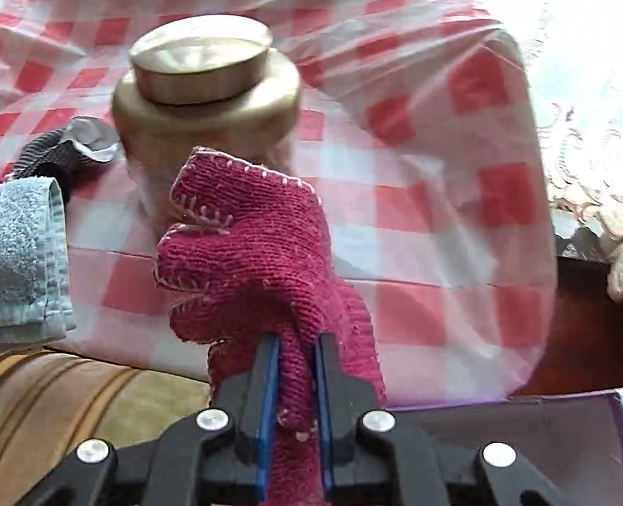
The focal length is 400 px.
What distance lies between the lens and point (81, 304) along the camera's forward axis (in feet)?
0.95

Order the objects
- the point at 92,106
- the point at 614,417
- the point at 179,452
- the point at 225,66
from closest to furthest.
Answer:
the point at 179,452
the point at 225,66
the point at 614,417
the point at 92,106

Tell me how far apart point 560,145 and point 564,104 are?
0.336 ft

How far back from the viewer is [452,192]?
35.1 centimetres

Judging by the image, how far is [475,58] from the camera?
31.6 cm

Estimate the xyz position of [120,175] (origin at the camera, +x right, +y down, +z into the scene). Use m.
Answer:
(-0.198, -0.080, 0.371)

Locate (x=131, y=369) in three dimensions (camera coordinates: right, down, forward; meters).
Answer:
(-0.130, 0.086, 0.259)

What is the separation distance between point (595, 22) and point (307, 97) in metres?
0.64

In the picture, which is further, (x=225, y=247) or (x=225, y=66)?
(x=225, y=66)

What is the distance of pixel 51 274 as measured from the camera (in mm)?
164

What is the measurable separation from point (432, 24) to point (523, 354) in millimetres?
353

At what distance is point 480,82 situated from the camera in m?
0.32

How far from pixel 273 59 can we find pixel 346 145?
17.3cm

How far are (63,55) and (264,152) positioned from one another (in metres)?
0.52

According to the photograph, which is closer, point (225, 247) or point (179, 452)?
point (179, 452)

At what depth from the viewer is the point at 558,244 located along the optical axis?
1.06m

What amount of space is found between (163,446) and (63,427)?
174 millimetres

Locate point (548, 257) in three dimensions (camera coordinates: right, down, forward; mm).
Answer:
(212, 5, 308)

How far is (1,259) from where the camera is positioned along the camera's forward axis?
146 millimetres

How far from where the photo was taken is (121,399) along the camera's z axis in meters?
0.21

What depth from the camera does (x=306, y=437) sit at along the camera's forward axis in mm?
106

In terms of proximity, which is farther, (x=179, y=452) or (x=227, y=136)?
(x=227, y=136)

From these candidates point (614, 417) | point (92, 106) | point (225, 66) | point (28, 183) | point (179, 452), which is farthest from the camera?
point (92, 106)
